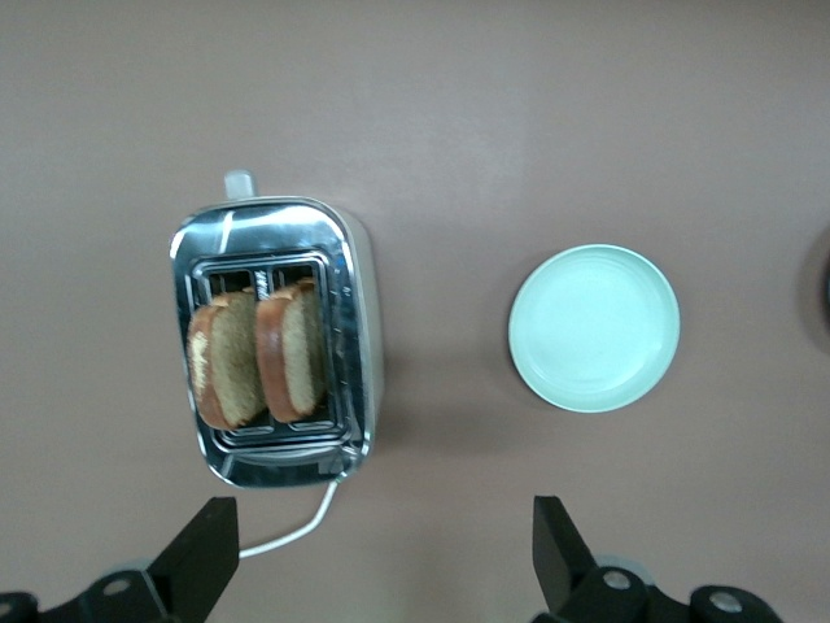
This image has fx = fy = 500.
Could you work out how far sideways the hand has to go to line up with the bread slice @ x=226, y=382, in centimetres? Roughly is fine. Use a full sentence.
Centering the tool tip on the bread slice @ x=226, y=382 calls for a sideways translation of 14 cm left.
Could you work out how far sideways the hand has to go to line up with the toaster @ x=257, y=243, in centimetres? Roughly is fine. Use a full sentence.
Centering the tool tip on the toaster @ x=257, y=243 calls for a sideways translation of 12 cm left.
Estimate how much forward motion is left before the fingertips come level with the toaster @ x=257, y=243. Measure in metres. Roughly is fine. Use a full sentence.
For the fingertips to be even with the toaster @ x=257, y=243, the arm must advance 0.25 m.
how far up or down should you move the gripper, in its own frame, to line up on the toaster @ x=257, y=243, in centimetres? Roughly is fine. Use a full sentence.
For the arm to point straight at the toaster @ x=257, y=243, its up/down shift in the gripper frame is 10 cm up.
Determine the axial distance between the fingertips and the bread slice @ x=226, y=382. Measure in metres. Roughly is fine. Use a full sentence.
The remaining forward travel before the fingers are even with the bread slice @ x=226, y=382 is 0.23 m.
